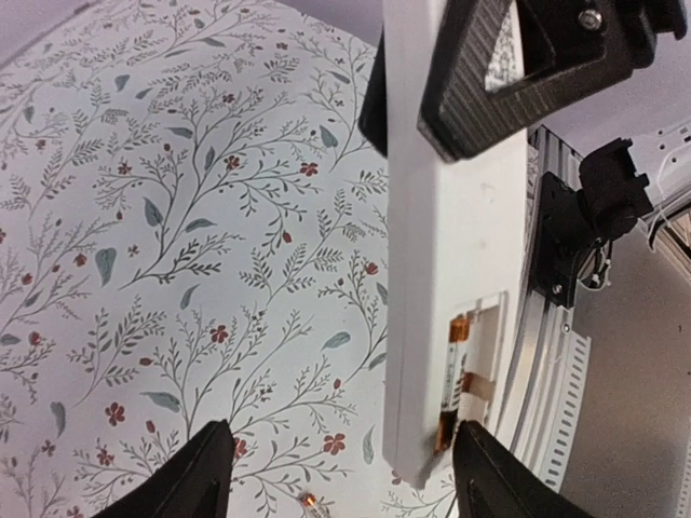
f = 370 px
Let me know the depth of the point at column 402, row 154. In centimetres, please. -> approximately 8 cm
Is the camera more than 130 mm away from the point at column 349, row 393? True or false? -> true
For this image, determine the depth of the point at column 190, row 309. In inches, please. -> approximately 11 in
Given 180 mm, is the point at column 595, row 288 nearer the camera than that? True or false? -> false
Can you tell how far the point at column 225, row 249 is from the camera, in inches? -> approximately 12 in
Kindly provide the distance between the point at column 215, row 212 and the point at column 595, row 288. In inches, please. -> approximately 18 in
